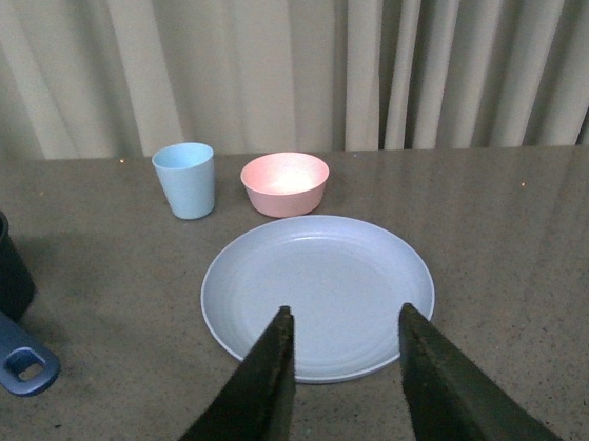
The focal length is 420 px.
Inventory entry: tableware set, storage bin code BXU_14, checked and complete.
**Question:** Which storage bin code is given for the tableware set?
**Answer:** The storage bin code is BXU_14.

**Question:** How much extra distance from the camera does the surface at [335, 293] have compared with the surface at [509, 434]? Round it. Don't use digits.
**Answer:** Thirty-seven centimetres

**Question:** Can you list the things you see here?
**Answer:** I can see a pale plate, a light blue cup, a pink bowl or cup, a dark object with a blue end that has a hole in it, a dark speckled table, a pale curtain and dark gripper fingers.

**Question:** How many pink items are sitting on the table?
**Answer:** There is one pink item on the table.

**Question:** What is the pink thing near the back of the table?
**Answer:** It is a small pink bowl or cup.

